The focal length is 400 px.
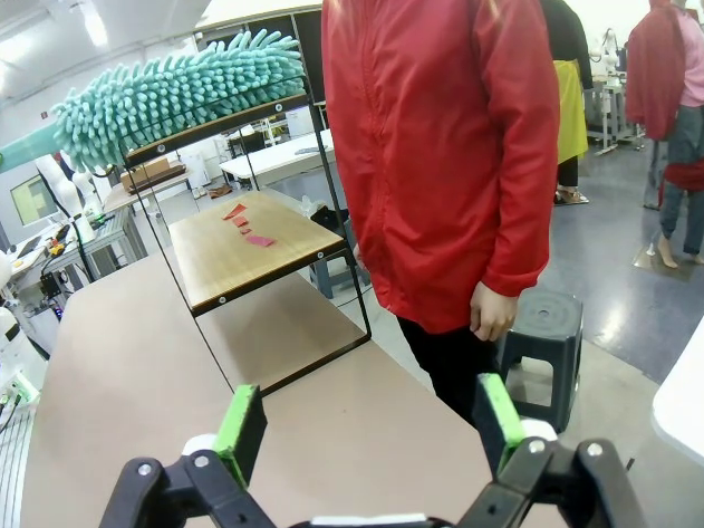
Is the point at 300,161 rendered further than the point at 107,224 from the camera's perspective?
No

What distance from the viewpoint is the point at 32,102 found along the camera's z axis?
12.707ft

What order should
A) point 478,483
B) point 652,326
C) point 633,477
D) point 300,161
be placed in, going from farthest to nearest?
point 300,161
point 652,326
point 633,477
point 478,483

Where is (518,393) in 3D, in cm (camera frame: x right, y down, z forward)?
(59.2, 45.8, 129.2)

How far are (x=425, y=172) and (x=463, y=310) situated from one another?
23.0 centimetres

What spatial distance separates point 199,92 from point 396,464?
0.44 m

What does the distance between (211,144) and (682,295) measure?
548.2cm

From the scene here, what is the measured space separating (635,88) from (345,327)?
183.2 cm

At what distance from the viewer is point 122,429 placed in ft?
1.61

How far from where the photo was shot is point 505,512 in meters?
0.07

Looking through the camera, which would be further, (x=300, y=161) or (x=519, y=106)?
(x=300, y=161)

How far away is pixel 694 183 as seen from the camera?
1390 millimetres

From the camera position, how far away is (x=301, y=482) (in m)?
0.38

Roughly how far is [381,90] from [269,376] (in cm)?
44.0

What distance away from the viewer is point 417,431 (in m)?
0.41

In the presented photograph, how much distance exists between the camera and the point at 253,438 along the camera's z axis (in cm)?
12.2

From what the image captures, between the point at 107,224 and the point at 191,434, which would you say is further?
the point at 107,224

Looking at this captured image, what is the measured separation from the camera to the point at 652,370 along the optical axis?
3.937 feet

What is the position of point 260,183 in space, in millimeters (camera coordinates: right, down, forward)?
(-432, -381, 1840)

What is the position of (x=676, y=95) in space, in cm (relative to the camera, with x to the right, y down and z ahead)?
(147.8, -78.1, 127.1)

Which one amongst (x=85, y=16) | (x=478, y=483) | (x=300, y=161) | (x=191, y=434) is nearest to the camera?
(x=478, y=483)

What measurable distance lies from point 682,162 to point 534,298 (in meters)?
1.17

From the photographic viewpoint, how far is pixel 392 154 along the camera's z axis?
0.56m
